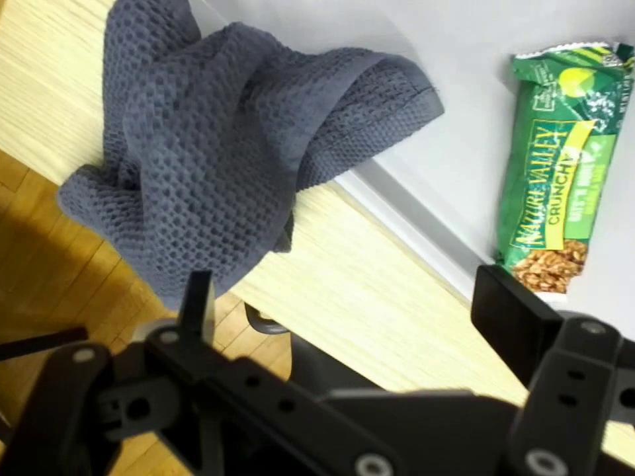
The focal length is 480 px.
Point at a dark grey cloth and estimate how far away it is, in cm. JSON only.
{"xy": [203, 156], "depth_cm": 18.4}
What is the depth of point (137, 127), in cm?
20.1
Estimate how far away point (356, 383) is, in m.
0.636
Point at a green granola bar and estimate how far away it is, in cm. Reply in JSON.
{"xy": [576, 77], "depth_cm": 21.6}
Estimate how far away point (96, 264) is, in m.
1.203
